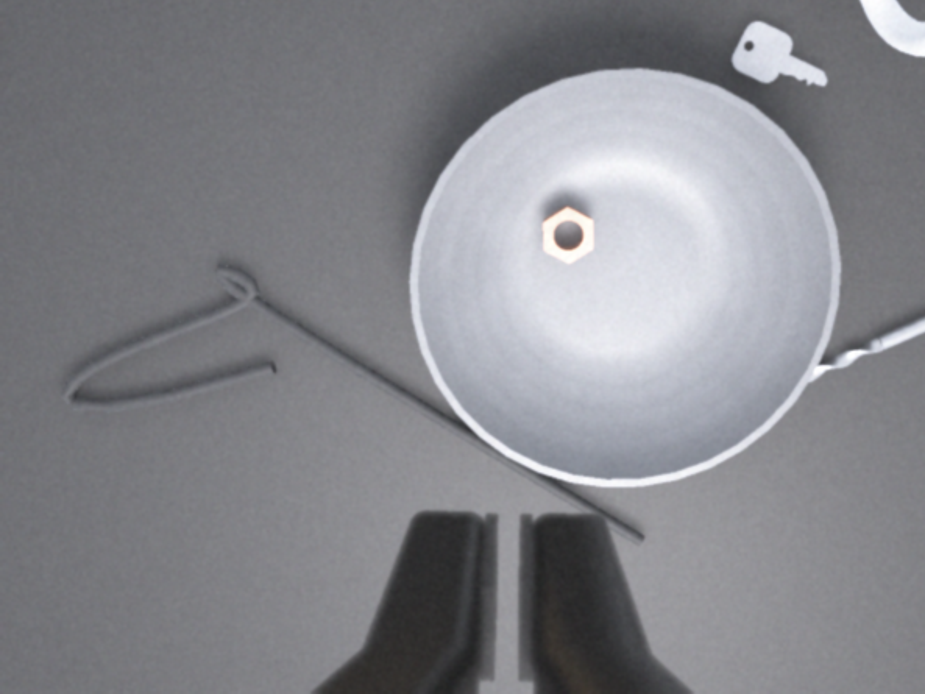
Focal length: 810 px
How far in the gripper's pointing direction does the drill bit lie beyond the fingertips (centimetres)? approximately 23.1 centimeters
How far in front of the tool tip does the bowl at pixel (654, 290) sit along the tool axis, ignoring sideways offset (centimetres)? approximately 23.5 centimeters
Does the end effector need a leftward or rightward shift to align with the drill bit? right
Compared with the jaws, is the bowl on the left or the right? right
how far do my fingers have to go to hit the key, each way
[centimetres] right 9.9 centimeters, up 6.4 centimeters, forward 23.9 centimeters
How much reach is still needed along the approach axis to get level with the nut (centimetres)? approximately 22.7 centimeters
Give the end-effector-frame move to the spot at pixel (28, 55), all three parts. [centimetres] left 19.6 centimeters, up 6.4 centimeters, forward 24.9 centimeters
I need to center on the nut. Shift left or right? right
